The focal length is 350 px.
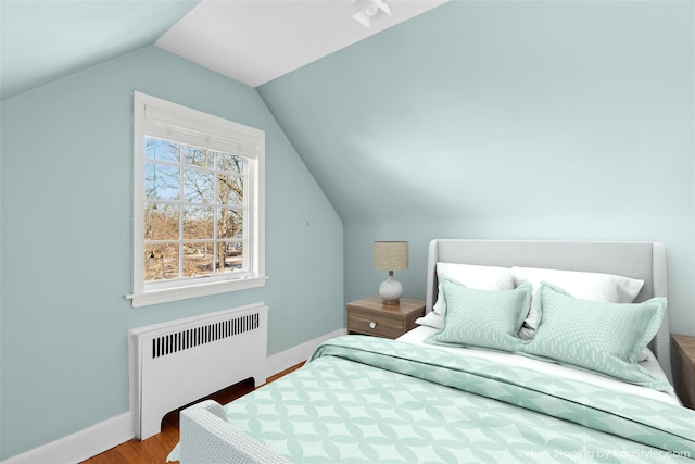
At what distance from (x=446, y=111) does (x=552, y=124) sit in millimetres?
621

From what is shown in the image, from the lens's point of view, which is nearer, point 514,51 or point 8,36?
point 8,36

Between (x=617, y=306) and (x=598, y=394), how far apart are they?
2.18ft

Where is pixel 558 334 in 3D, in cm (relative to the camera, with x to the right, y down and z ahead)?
(103, 50, 170)

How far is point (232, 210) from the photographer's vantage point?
2822 millimetres

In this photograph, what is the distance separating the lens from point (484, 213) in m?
2.79

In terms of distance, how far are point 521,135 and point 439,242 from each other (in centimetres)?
105

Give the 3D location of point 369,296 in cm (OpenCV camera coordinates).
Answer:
(22, 64, 351)

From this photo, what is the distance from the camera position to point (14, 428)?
5.61ft

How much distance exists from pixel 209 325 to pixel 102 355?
23.9 inches

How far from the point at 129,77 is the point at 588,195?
116 inches

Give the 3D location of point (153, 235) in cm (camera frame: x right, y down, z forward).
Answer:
(-130, 2, 235)

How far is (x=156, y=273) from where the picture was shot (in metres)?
2.37

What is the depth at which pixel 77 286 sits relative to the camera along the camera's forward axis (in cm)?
191

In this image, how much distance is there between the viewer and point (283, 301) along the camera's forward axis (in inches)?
122

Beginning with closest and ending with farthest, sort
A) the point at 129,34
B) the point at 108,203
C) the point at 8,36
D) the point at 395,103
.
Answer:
the point at 8,36 < the point at 129,34 < the point at 108,203 < the point at 395,103

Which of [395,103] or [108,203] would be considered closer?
[108,203]

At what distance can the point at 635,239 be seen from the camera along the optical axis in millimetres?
2199

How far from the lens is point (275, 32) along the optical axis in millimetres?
2037

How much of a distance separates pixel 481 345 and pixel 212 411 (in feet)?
4.56

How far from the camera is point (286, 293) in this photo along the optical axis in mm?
3107

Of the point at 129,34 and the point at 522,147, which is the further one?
the point at 522,147

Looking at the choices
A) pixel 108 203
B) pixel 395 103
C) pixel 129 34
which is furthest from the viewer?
pixel 395 103
